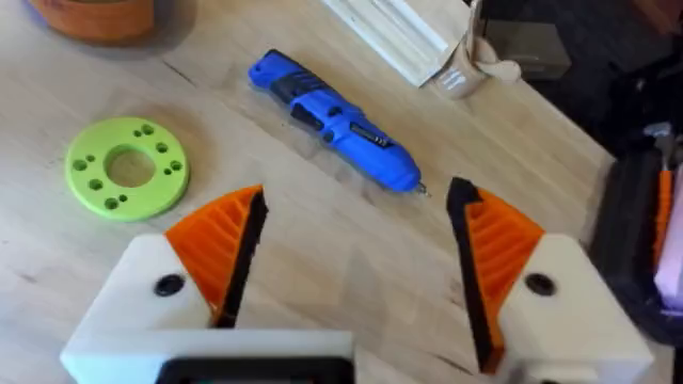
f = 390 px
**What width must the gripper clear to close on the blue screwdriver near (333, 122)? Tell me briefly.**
It measures about 2.0 inches.

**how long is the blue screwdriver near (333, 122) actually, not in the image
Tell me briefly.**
I'd put the blue screwdriver near (333, 122) at 9.4 inches.

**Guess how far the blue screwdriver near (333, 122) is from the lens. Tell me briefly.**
It's about 15.6 inches away.

